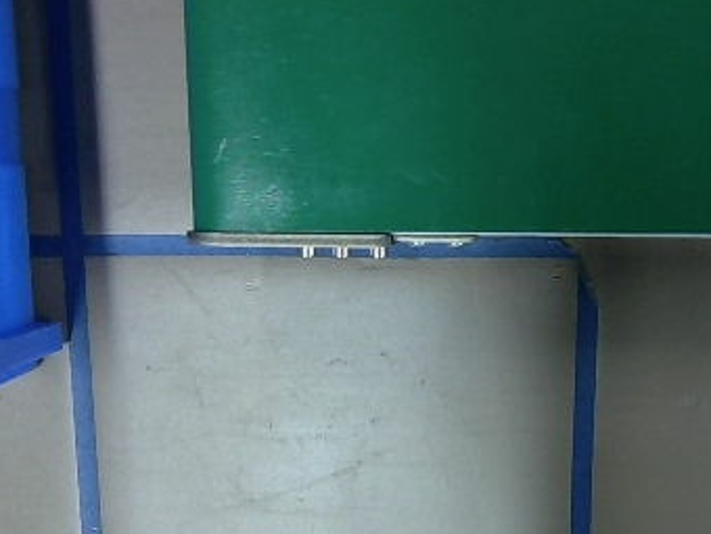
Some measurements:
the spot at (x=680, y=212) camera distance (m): 0.376
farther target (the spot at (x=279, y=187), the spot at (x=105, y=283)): spot at (x=105, y=283)
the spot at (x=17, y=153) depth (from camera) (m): 0.478
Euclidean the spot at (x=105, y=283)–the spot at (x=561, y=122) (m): 0.236
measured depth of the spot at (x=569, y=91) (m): 0.378
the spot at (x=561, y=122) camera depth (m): 0.380
